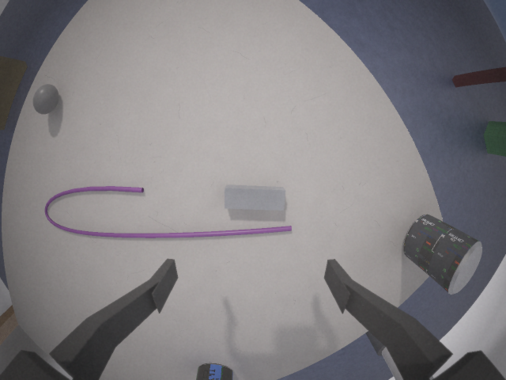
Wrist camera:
(1) Compared with the jaws, is the ball on the left or the right?
Solution: Should be left.
(2) Is pixel <170, 231> located on the left relative to the gripper in this image? (Y/N)
Solution: Y
(3) From the wrist camera, does the can at <443, 252> show up left or right of the gripper?
Solution: Right!
(4) Which side of the fingers is the block on, and how far over?
Solution: About 4 millimeters right, I think.
(5) am i left of pixel <68, 85>
(Y/N)
Solution: N
(6) How far should the end effector advance along its axis to be level with the block?
Solution: Around 73 millimeters to go.
